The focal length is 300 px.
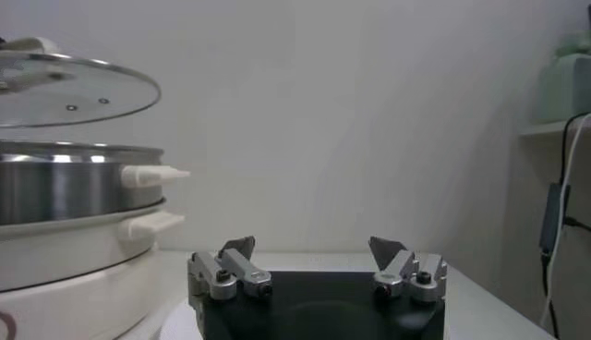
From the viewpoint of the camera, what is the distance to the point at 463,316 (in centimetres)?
40.5

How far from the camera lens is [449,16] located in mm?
677

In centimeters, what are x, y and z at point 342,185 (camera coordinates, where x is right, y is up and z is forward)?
(10.0, -3.2, 70.0)

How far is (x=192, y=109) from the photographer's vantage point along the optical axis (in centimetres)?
68.3

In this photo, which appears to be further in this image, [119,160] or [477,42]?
[477,42]

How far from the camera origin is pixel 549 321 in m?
0.573

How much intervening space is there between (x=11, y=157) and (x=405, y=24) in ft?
2.355

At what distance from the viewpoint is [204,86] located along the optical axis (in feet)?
2.231

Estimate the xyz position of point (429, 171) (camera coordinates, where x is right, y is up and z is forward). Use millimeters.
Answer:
(305, 0, 703)

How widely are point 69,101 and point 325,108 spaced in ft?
1.544

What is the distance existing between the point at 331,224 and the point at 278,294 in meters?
0.570

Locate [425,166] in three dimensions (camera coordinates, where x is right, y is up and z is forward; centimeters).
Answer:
(29.4, 1.1, 70.2)

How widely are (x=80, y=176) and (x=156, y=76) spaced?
1.452ft

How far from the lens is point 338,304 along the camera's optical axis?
136mm

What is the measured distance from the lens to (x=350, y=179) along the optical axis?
0.699 meters

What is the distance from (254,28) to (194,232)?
48.3 centimetres

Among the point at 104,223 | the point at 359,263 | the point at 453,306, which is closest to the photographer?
the point at 104,223

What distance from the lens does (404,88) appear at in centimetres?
68.8

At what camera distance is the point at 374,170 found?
2.294 feet

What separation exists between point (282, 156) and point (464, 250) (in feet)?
1.611

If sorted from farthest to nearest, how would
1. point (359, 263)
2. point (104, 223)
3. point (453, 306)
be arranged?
point (359, 263), point (453, 306), point (104, 223)

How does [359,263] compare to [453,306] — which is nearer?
[453,306]

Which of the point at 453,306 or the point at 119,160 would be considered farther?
the point at 453,306
